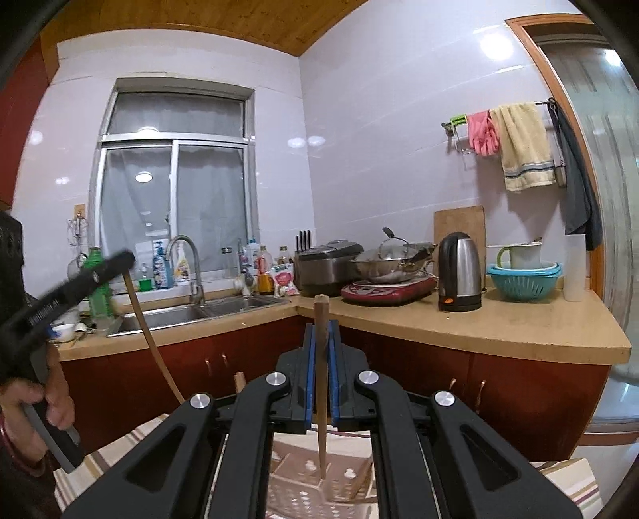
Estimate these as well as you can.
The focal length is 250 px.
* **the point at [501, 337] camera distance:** 15.8 inches
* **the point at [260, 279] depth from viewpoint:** 52.3 inches
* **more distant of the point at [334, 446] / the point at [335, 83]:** the point at [335, 83]
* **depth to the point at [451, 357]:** 19.5 inches
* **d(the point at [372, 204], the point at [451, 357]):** 40.3 inches
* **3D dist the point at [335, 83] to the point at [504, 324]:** 70.1 inches
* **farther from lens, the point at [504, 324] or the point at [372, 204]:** the point at [372, 204]
